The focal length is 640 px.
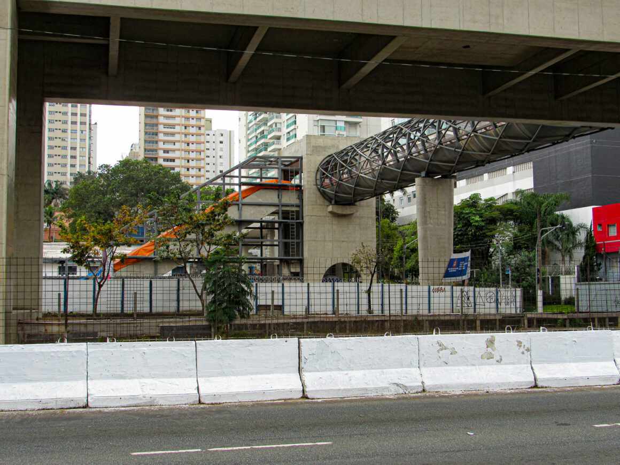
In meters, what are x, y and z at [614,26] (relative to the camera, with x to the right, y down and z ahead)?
(8.16, -5.53, 17.22)

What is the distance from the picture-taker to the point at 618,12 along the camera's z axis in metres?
17.2

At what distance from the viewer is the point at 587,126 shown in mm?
25281

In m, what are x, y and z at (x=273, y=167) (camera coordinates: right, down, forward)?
(-2.98, -5.40, 52.94)

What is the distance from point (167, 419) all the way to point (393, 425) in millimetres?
3409

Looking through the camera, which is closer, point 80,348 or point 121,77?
point 80,348

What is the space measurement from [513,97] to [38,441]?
1965cm

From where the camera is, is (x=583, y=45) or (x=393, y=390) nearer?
(x=393, y=390)

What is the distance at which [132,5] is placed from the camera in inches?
573

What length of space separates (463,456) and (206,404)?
4.78m

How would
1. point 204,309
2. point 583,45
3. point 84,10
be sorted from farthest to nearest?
point 204,309, point 583,45, point 84,10

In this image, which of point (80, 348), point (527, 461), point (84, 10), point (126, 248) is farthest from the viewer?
point (126, 248)

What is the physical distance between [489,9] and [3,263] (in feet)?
42.9

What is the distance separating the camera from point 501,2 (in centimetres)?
1653

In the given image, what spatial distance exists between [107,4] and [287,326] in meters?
14.3

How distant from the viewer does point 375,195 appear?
46844mm

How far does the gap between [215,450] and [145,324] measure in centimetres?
1669

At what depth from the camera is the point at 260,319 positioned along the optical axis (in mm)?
23906

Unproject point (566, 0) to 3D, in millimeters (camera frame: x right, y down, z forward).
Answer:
(6744, -6097, 16891)

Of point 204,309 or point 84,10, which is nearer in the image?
point 84,10

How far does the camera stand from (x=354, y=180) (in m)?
46.6

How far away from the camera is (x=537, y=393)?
39.3 ft

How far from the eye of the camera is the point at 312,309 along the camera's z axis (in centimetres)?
2952
